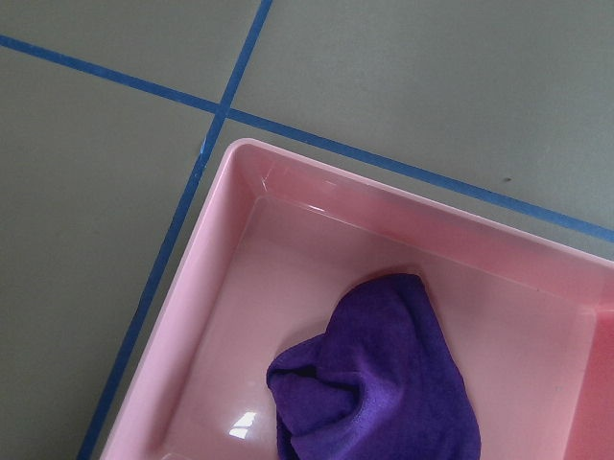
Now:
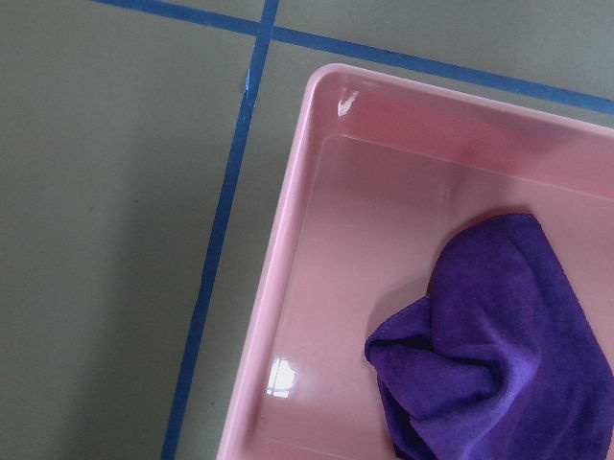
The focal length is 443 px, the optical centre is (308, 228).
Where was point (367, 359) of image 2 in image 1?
[268, 386]
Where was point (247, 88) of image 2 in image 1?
[201, 152]
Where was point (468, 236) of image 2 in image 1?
[364, 288]
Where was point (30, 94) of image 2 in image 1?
[28, 138]
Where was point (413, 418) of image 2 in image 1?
[292, 436]
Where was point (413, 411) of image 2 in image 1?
[292, 429]
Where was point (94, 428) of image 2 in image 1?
[23, 426]
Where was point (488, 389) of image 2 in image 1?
[348, 409]
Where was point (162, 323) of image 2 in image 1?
[99, 337]
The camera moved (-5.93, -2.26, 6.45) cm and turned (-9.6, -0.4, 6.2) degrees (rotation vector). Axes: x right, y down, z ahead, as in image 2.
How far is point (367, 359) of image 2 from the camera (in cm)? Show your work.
Same point in image 1: (268, 386)
Lens distortion: small
Without the rotation = (268, 386) rotated by (9.6, 0.4, -6.2) degrees = (285, 309)
Parallax in x = 285 - 367 = -82 px
Pixels from centre = 285 - 308 = -23 px
Depth = (focal length * move right - pixels from centre * move ahead) / parallax = (443 * (-5.93) - (-23) * 6.45) / (-82) = (-2626.99 - (-148.35)) / (-82) = -2478.64 / (-82) = 30.2 cm
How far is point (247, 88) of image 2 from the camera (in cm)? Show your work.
Same point in image 1: (201, 152)
Lens distortion: small
Without the rotation = (201, 152) rotated by (9.6, 0.4, -6.2) degrees = (188, 86)
Parallax in x = 188 - 247 = -59 px
Pixels from centre = 188 - 308 = -120 px
Depth = (focal length * move right - pixels from centre * move ahead) / parallax = (443 * (-5.93) - (-120) * 6.45) / (-59) = (-2626.99 - (-774)) / (-59) = -1852.99 / (-59) = 31.4 cm
